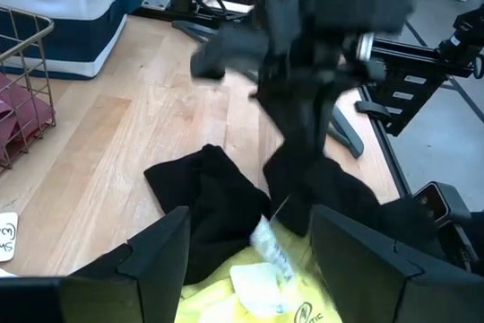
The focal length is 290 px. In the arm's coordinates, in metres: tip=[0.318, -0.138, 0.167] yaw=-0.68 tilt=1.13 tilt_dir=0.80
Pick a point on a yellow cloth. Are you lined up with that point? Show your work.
Yellow cloth: at (210, 304)
Where the gripper would land if lowered straight down: (207, 305)
Gap right in the image ≈ 0.002 m
Gap up in the image ≈ 0.002 m
Image right, in the arm's axes = (cos(yaw), sin(yaw)) = (cos(-0.68), sin(-0.68)) = (0.778, -0.629)
Image up, in the arm's axes = (-sin(yaw), cos(yaw)) = (0.629, 0.778)
Move = gap right · image right + gap up · image up = 0.002 · (0.778, -0.629) + 0.002 · (0.629, 0.778) = (0.003, 0.000) m
New position = tip + move = (0.318, -0.138) + (0.003, 0.000) = (0.321, -0.138) m
Length of the move = √(0.003² + 0.000²) = 0.003 m
Lined up (within 0.02 m)? 0.003 < 0.02, so yes
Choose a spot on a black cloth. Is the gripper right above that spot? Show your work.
Black cloth: at (199, 180)
Where the gripper would land if lowered straight down: (207, 305)
Gap right in the image ≈ -0.008 m
Gap up in the image ≈ 0.115 m
Image right, in the arm's axes = (cos(yaw), sin(yaw)) = (cos(-0.68), sin(-0.68)) = (0.778, -0.629)
Image up, in the arm's axes = (-sin(yaw), cos(yaw)) = (0.629, 0.778)
Move = gap right · image right + gap up · image up = -0.008 · (0.778, -0.629) + 0.115 · (0.629, 0.778) = (0.066, 0.095) m
New position = tip + move = (0.318, -0.138) + (0.066, 0.095) = (0.384, -0.043) m
Length of the move = √(0.066² + 0.095²) = 0.116 m
Lined up (within 0.02 m)? 0.116 ≥ 0.02, so no
